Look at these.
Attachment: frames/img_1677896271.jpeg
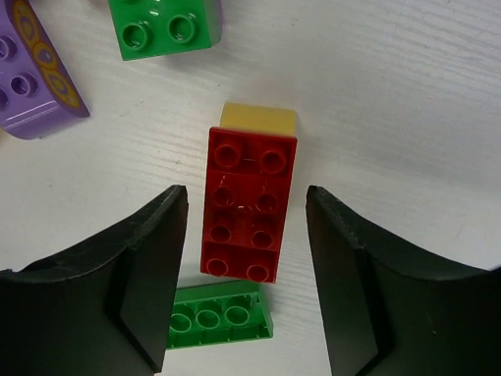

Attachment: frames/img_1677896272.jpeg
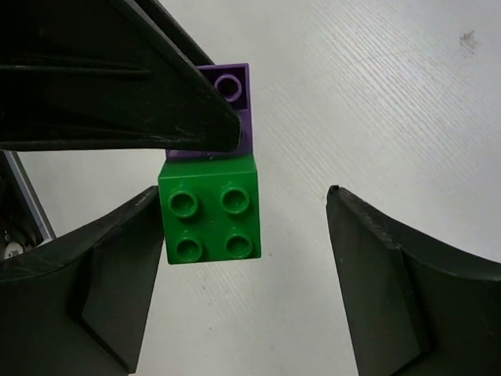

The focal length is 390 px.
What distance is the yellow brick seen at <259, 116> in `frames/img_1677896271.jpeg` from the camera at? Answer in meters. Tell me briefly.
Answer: Roughly 0.162 metres.
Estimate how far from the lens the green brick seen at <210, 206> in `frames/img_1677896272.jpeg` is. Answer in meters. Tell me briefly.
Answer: About 0.120 metres.
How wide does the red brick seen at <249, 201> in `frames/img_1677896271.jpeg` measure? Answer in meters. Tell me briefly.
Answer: 0.031 metres wide.
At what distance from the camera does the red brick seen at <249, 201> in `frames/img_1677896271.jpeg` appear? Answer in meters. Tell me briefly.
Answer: I'd say 0.146 metres.
